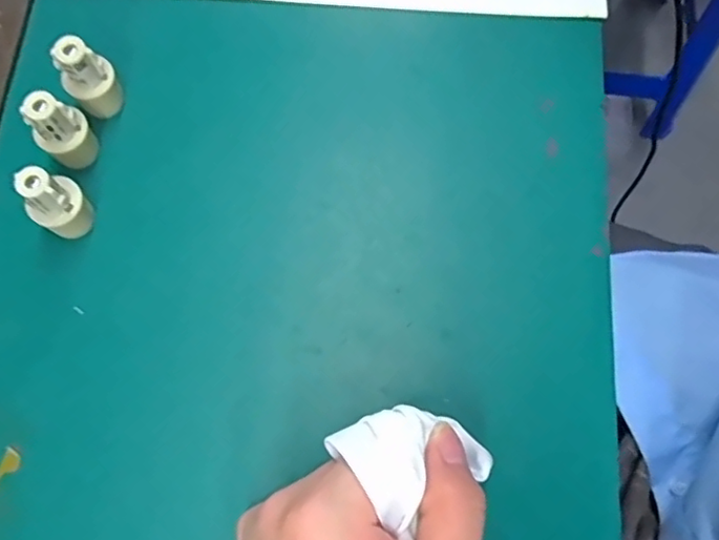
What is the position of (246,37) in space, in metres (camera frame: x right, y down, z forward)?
(-0.059, -0.121, 0.331)

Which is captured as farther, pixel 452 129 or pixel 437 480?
pixel 452 129

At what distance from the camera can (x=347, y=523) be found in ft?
0.652

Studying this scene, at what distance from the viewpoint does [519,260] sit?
0.311m

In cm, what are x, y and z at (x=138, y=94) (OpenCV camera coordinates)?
(-11.2, -8.9, 32.6)

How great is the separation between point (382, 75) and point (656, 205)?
1110 millimetres

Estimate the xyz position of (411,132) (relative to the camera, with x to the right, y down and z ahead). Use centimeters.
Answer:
(2.7, -7.0, 32.5)

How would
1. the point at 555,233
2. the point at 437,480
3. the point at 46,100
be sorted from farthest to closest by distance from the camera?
the point at 555,233 → the point at 46,100 → the point at 437,480

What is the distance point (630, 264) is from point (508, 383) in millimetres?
153

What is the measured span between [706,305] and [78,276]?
0.350 meters

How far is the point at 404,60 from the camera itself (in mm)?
333

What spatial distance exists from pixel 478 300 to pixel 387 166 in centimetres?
8.1

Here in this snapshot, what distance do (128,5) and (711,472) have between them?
1.258 feet

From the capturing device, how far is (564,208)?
1.028 ft

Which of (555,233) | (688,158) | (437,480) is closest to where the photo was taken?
(437,480)

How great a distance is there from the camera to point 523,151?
32.2 cm

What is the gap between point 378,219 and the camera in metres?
0.312

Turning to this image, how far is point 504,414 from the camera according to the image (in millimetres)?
287

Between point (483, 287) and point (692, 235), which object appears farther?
point (692, 235)

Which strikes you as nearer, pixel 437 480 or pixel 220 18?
pixel 437 480

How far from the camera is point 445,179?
320 millimetres

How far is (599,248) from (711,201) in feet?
3.630

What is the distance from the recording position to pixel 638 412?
365 millimetres
